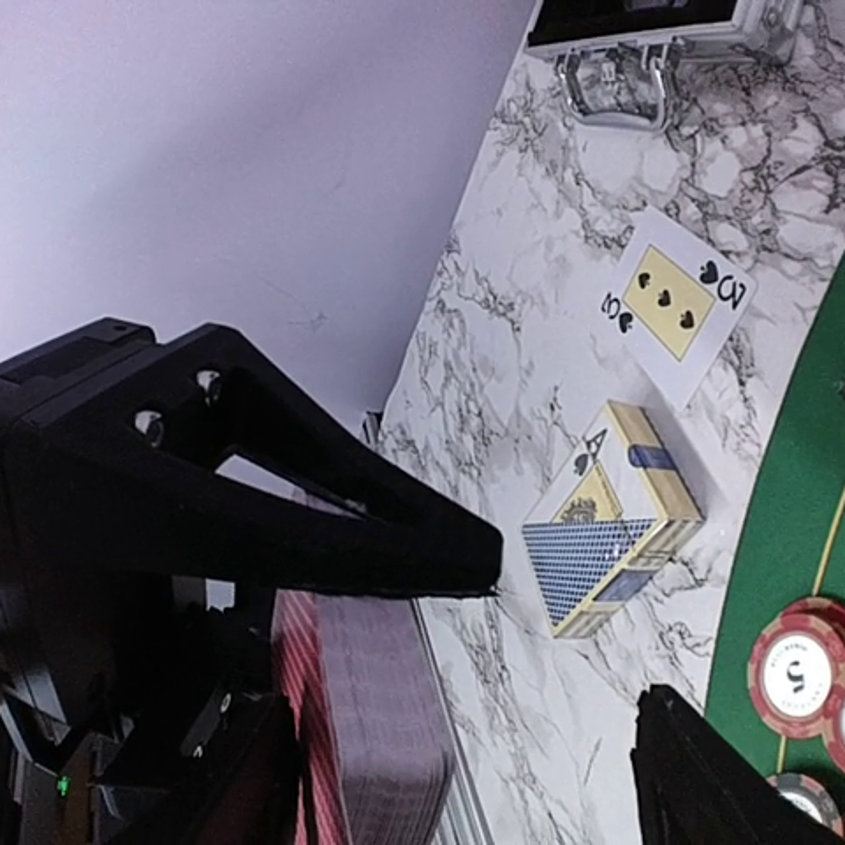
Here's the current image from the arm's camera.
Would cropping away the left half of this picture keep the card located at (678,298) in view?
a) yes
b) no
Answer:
a)
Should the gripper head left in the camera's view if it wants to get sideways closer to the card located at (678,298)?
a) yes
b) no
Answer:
b)
